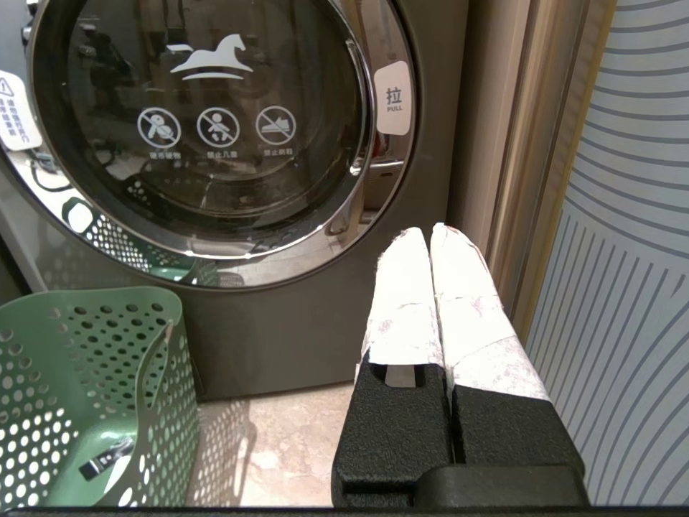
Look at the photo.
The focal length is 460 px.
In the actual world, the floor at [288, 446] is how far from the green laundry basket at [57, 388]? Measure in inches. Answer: 15.8 in.
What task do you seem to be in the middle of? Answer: Probably doing laundry
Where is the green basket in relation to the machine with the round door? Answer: The green basket is on the floor in front of the machine, toward the left.
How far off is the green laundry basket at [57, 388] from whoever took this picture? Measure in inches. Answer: 32.8 in.
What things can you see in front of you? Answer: Washing machine, green basket, floor, striped panel, gripper
